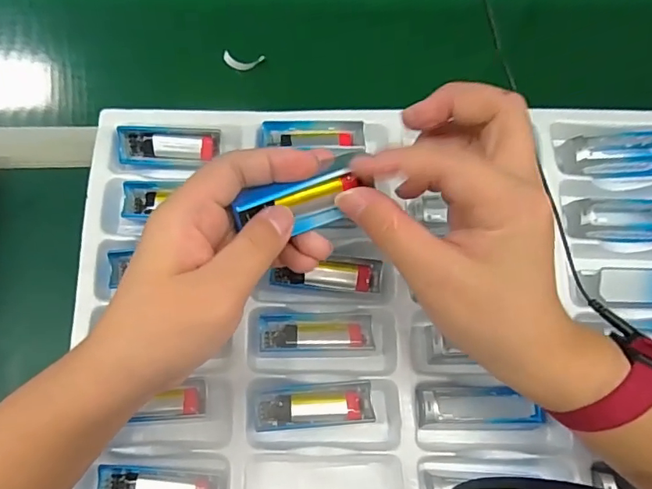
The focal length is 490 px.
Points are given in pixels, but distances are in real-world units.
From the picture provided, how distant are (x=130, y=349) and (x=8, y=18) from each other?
53.6 cm

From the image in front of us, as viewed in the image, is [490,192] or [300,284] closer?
[490,192]

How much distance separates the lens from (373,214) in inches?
10.10

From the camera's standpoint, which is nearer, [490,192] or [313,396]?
[490,192]

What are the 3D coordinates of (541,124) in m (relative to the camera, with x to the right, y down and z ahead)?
(0.159, -0.088, 0.404)

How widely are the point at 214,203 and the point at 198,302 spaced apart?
0.053 m

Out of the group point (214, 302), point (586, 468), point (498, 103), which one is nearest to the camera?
point (214, 302)

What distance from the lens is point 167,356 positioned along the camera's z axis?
8.50 inches

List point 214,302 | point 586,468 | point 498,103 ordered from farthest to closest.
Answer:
point 586,468 → point 498,103 → point 214,302

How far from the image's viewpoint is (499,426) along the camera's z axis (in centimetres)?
33.2

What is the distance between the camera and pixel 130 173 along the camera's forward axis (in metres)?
0.372

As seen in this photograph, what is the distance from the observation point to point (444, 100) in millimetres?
260

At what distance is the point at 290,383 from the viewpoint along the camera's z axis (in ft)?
1.063

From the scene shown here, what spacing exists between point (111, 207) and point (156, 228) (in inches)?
6.07

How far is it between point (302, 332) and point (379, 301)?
0.192 feet

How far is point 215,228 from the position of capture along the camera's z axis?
0.800ft

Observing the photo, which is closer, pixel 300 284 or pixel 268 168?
pixel 268 168

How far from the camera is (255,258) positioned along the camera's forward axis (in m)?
0.239

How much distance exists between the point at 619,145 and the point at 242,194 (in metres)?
0.323

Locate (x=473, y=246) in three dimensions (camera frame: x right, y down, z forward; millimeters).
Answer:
(68, 2, 240)

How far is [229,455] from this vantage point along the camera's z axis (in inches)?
11.78

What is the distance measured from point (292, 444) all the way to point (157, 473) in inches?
3.54

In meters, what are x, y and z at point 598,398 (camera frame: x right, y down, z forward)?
(0.134, 0.077, 0.252)
